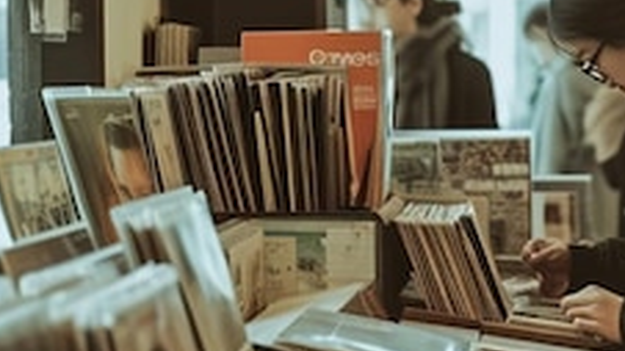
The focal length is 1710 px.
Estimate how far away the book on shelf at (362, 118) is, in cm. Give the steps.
Endpoints: (353, 30), (353, 207)
Real size ≈ 31.3 cm
Size in the image = 207 − 30 = 177 px
Depth = focal length × real size / size in the image = 1710 × 31.3 / 177 = 302.4 cm
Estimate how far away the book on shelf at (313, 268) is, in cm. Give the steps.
Endpoints: (242, 222), (382, 222)
Real size ≈ 21.8 cm
Size in the image = 382 − 242 = 140 px
Depth = focal length × real size / size in the image = 1710 × 21.8 / 140 = 266.3 cm
